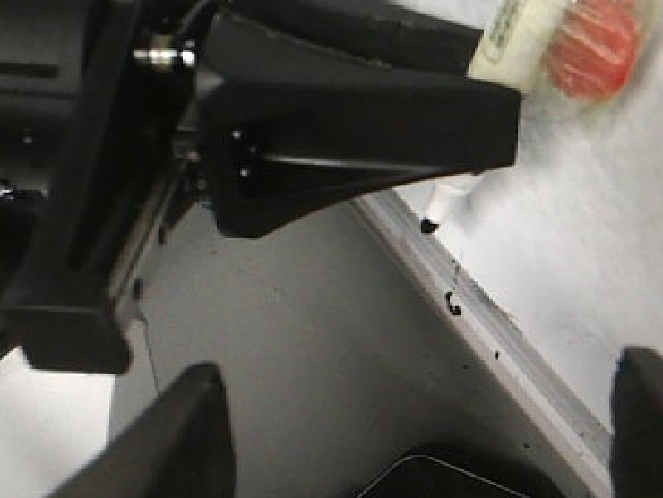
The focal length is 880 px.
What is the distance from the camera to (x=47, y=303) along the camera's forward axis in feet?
0.567

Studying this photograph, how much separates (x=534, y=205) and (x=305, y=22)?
3.22 inches

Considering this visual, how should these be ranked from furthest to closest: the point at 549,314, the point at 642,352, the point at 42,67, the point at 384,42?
the point at 549,314 > the point at 384,42 > the point at 42,67 > the point at 642,352

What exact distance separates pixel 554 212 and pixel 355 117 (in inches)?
2.69

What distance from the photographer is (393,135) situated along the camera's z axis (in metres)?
0.209

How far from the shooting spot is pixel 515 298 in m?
0.266

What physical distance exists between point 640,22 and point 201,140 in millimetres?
104

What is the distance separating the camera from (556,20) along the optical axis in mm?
199

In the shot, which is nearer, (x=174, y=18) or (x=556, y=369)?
(x=174, y=18)

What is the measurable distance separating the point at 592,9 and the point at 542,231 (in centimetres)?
7.1

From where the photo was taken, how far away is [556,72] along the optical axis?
0.676ft

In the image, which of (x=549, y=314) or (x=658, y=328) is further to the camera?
(x=549, y=314)

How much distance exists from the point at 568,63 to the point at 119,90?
0.102m

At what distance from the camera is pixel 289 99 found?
0.200 m

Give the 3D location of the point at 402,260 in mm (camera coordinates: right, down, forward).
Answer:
(24, 4, 301)

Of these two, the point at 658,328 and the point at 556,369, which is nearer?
the point at 658,328

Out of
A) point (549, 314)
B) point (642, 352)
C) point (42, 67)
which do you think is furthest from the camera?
point (549, 314)

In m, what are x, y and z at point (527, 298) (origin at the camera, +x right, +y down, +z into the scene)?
(0.059, 0.015, 0.262)

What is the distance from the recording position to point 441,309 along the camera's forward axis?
29.2 cm

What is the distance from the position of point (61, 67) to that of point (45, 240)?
0.042m

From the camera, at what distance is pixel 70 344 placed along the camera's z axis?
0.591 ft

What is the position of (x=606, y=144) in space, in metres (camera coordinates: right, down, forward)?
(0.069, -0.026, 0.217)

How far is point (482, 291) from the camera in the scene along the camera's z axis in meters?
0.278
